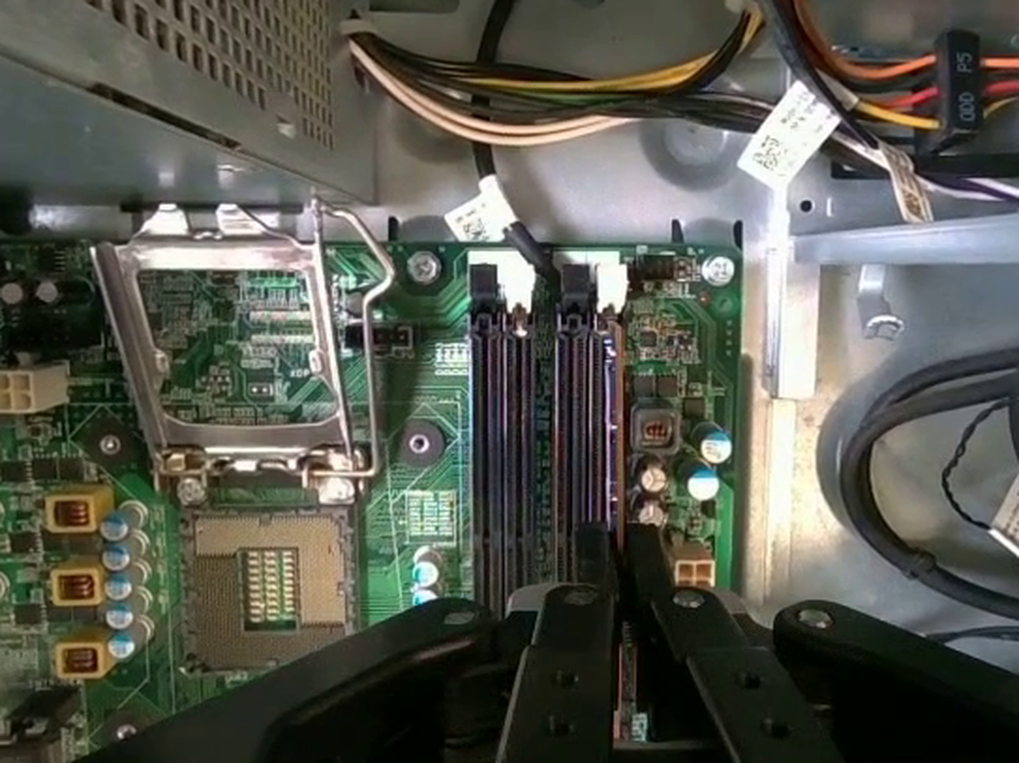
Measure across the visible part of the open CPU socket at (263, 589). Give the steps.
Actual size: about 4.1 cm
Opposite edges: (182, 591), (351, 588)
Size in pixels = sqrt((351 - 182)^2 + (591 - 588)^2) = 169 px
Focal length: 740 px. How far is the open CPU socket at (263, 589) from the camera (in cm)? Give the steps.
Distance = focal length * actual size / size in pixels = 740 * 4.1 / 169 = 18.0 cm
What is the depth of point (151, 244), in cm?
15.0
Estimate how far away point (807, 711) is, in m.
0.082
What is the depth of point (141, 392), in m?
0.167
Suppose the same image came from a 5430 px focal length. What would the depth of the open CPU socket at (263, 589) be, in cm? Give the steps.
Distance = focal length * actual size / size in pixels = 5430 * 4.1 / 169 = 131.7 cm
